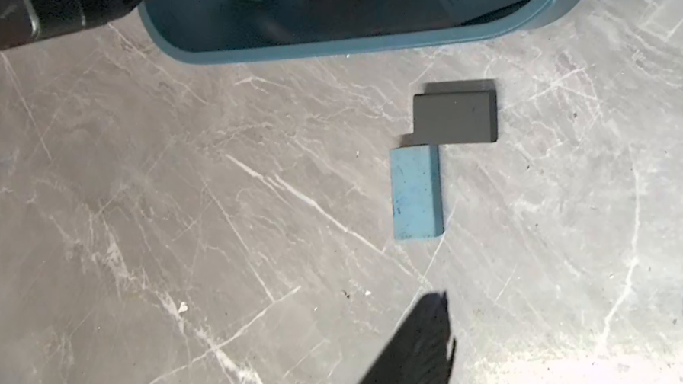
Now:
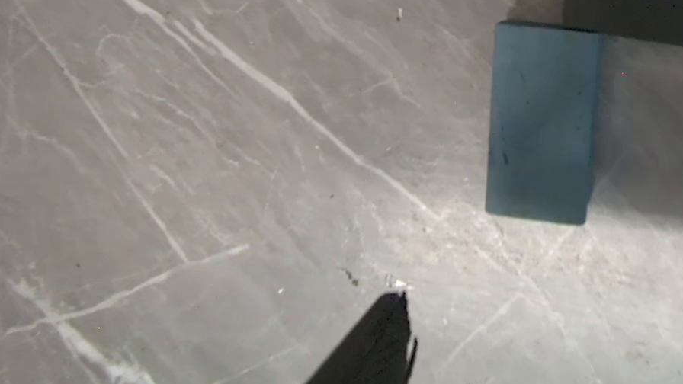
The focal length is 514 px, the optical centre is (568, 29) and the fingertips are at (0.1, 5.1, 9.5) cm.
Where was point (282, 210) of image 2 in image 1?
[314, 263]
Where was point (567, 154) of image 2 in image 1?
[424, 205]
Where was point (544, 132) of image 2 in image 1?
[413, 195]
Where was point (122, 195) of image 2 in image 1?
[245, 270]
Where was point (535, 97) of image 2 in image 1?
[407, 180]
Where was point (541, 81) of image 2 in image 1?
[409, 172]
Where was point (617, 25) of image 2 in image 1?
[436, 140]
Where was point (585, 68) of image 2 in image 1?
[426, 161]
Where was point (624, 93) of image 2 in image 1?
[452, 171]
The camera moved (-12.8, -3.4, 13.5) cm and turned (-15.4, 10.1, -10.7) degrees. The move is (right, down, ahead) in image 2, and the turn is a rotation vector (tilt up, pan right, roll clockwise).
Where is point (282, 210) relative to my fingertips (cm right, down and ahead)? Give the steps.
Match in image 1: (314, 263)
Lens distortion: small, but non-square pixels can throw off triangulation
Depth by eye ≈ 14.3 cm
Right of the camera ≈ -8.0 cm
Down from the camera ≈ 4.7 cm
From the fingertips = (right, down, depth) − fingertips = (-8.0, 4.7, 14.3) − (0.1, 5.1, 9.5) = (-8.1, -0.4, 4.8) cm
Would the fingertips close on that exact spot? no
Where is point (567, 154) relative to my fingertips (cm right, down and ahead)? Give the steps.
Match in image 1: (424, 205)
Lens distortion: small
Without the rotation = (424, 205) rotated by (15.4, -10.1, 10.7) degrees = (311, 29)
Parallax in x = 311 − 567 = -256 px
Pixels from centre = 311 − 568 = -257 px
Depth = (focal length × move right − pixels from centre × move ahead) / parallax = (514 × (-12.8) − (-257) × 13.5) / (-256) = (-6579.2 − (-3469.5)) / (-256) = -3109.7 / (-256) = 12.1 cm
Right of the camera ≈ 0.0 cm
Down from the camera ≈ 2.7 cm
From the fingertips = (right, down, depth) − fingertips = (0.0, 2.7, 12.1) − (0.1, 5.1, 9.5) = (-0.1, -2.4, 2.6) cm
Would the fingertips close on that exact spot? no
